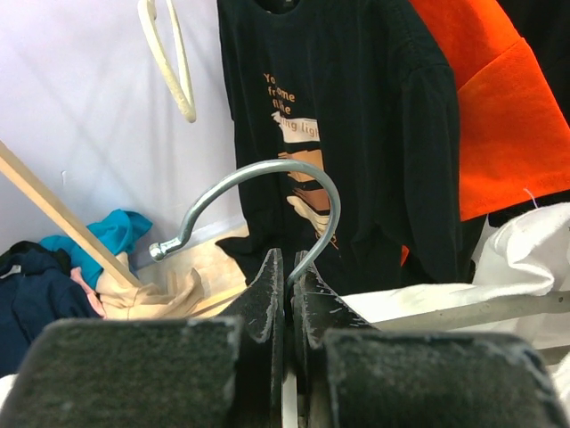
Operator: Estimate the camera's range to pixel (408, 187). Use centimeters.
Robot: 30.7 centimetres
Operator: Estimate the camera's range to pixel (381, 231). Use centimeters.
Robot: 39.3 centimetres
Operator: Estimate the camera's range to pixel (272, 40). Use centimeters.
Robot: 39.7 centimetres
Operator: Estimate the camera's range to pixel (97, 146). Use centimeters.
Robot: 62.9 centimetres
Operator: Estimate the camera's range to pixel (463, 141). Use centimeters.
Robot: 31.0 centimetres
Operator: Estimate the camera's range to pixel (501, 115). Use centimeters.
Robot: 27.9 centimetres
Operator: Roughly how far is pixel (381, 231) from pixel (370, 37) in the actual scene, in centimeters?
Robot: 20.6 centimetres
